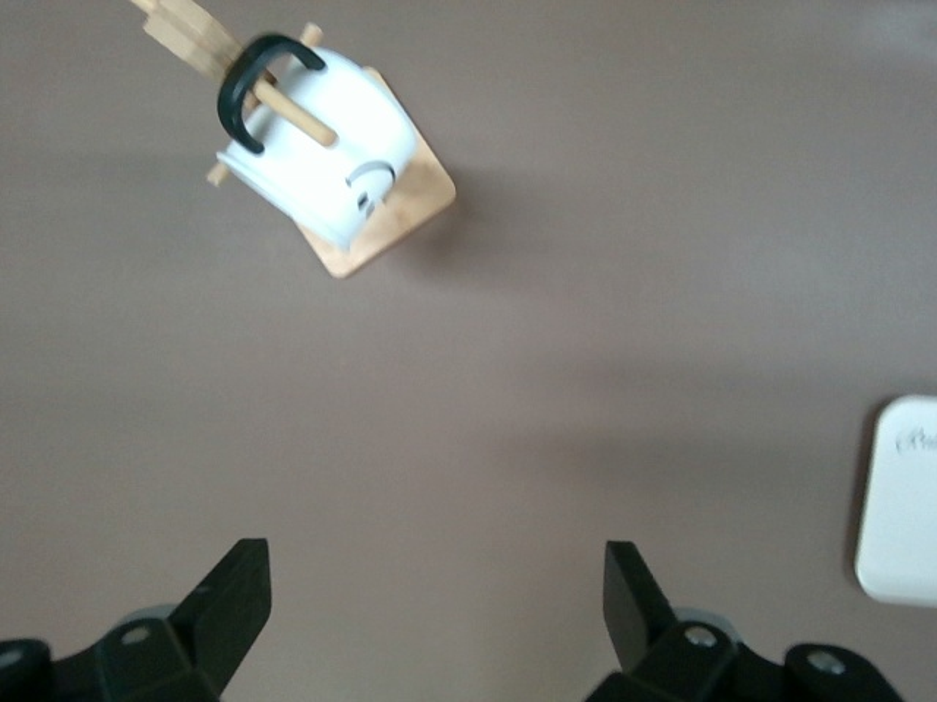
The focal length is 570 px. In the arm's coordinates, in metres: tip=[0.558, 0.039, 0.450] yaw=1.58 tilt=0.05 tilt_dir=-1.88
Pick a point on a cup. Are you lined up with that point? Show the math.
Cup: at (330, 189)
Going straight down, the gripper lands at: (486, 384)
Gap right in the picture ≈ -0.077 m
Gap up in the picture ≈ 0.147 m
Picture right, in the arm's axes = (cos(yaw), sin(yaw)) = (cos(1.58), sin(1.58)) = (-0.009, 1.000)
Picture up, in the arm's axes = (-sin(yaw), cos(yaw)) = (-1.000, -0.009)
Move = gap right * picture right + gap up * picture up = -0.077 * (-0.009, 1.000) + 0.147 * (-1.000, -0.009) = (-0.146, -0.078) m
Target = tip + move = (0.558, 0.039) + (-0.146, -0.078) = (0.412, -0.039) m
Distance to move = sqrt((-0.146)^2 + (-0.078)^2) = 0.166 m
Lined up (within 0.02 m)? 0.166 >= 0.02, so no
